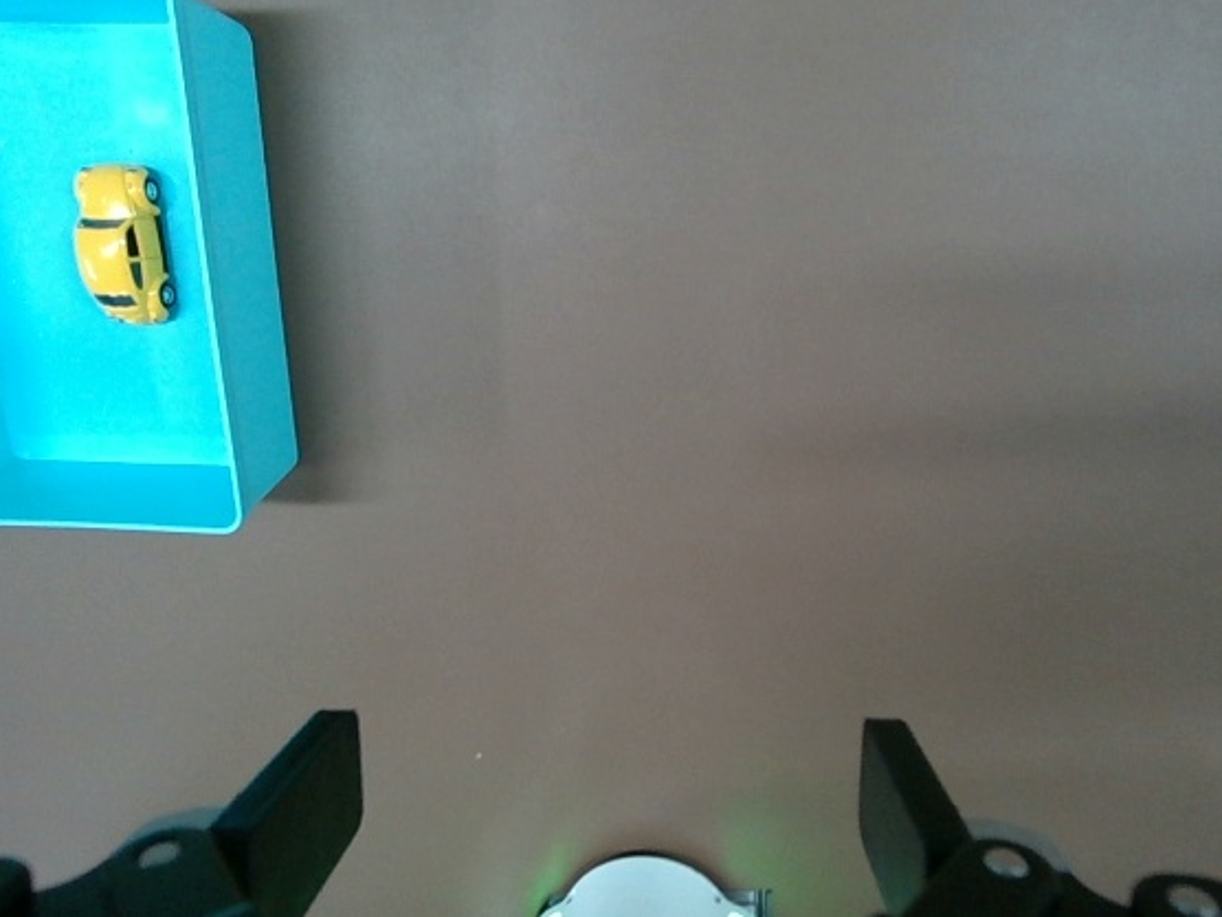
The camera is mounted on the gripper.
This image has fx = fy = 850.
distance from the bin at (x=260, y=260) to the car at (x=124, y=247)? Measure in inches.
roughly 3.4 in
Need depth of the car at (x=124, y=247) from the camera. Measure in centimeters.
About 54.9 cm.
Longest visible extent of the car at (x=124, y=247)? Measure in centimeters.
I'd guess 10.0 cm.
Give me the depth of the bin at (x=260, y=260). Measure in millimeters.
That's 558 mm.
